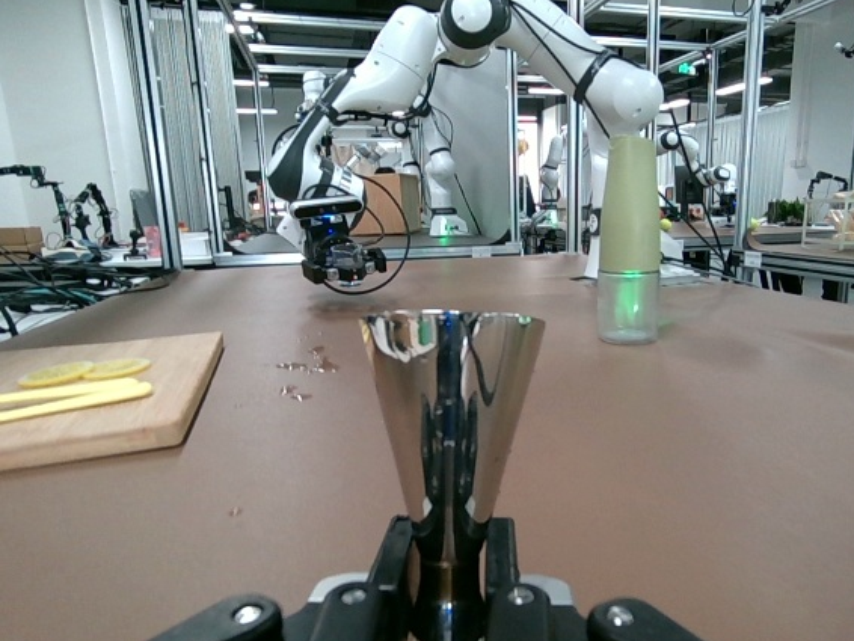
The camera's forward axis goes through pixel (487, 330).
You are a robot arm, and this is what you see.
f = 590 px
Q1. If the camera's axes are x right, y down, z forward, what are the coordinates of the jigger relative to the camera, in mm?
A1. (-7, 8, 115)

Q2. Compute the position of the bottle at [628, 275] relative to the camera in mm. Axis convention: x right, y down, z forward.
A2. (159, -63, 663)

